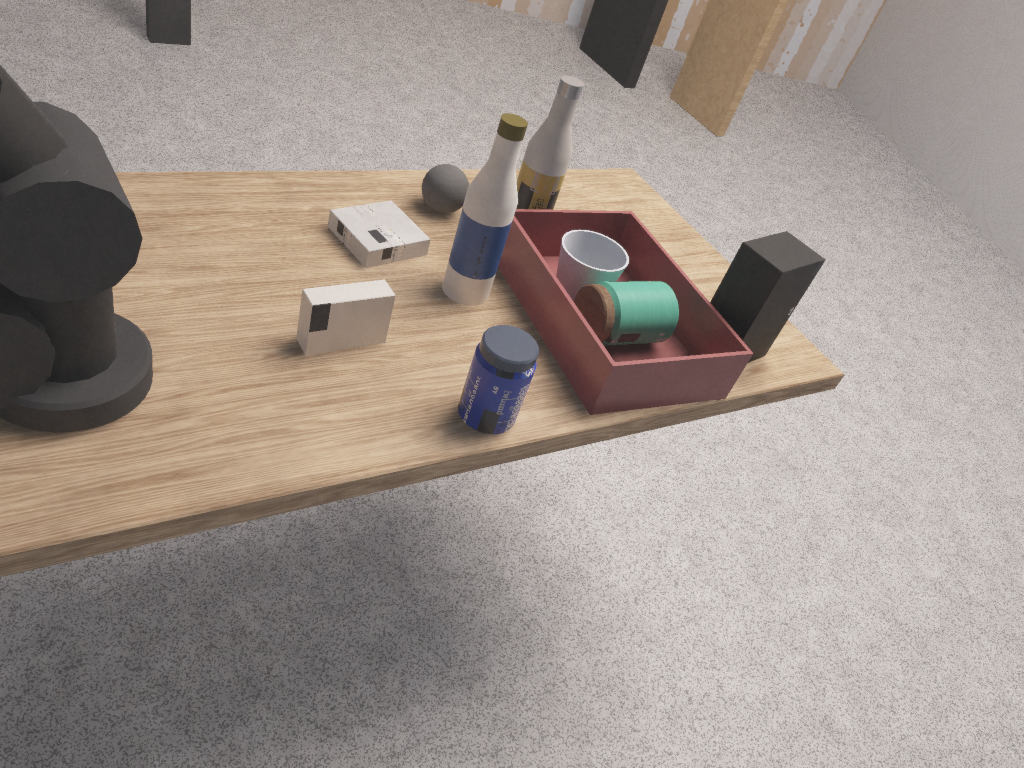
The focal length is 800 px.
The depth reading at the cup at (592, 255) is 106.1 centimetres.
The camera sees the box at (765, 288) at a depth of 94.9 centimetres.
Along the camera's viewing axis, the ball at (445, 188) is 108.4 centimetres out.
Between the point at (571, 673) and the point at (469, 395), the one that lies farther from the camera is the point at (571, 673).
